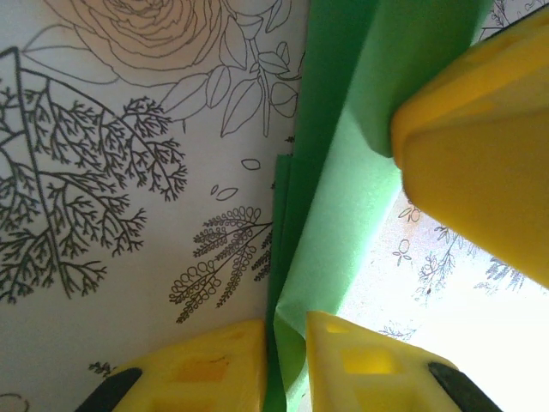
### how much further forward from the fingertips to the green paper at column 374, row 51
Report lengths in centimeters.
2.7

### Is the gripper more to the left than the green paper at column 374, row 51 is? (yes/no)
yes

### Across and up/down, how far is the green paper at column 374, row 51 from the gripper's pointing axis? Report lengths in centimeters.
2.4 right; 7.0 up

